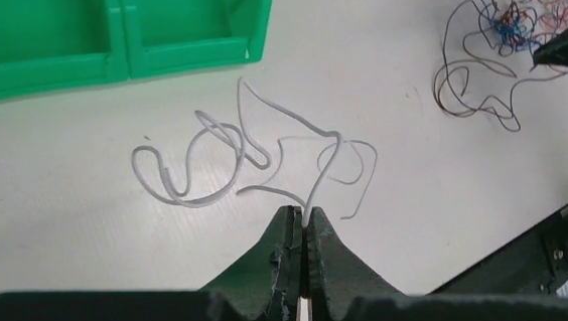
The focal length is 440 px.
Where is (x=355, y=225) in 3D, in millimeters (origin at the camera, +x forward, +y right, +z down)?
(483, 80, 74)

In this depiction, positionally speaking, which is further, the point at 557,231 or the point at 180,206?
the point at 557,231

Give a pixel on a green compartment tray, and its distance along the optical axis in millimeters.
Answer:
[179, 53], 371 millimeters

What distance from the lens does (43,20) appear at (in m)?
0.367

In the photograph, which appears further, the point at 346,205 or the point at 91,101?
the point at 346,205

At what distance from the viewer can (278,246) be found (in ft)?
0.335

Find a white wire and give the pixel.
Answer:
(210, 159)

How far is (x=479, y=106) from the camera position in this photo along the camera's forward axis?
0.568 meters

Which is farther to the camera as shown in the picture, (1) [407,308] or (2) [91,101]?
(2) [91,101]

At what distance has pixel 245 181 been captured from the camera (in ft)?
1.438

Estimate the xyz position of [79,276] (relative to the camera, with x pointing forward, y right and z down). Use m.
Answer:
(0.372, -0.172, 0.098)

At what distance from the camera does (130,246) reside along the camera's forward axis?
390mm

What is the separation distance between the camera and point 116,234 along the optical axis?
15.17 inches

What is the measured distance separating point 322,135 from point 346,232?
11.2 centimetres

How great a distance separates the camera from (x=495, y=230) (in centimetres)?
56.3

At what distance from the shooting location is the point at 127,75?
14.37 inches

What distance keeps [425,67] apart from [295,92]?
7.34 inches

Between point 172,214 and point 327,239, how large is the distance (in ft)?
1.057

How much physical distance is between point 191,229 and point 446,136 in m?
0.336
